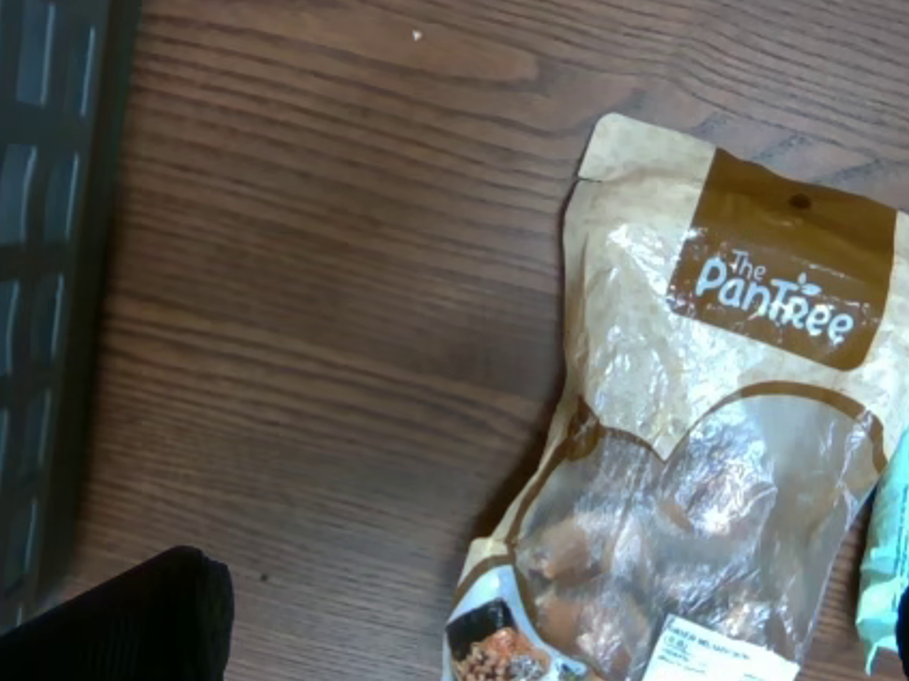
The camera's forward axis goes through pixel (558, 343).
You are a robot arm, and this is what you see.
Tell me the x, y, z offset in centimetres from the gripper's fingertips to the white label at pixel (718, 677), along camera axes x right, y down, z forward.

[5.9, 8.6, 15.3]

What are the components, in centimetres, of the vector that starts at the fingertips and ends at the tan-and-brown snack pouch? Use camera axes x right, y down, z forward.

[7.4, -4.5, 13.7]

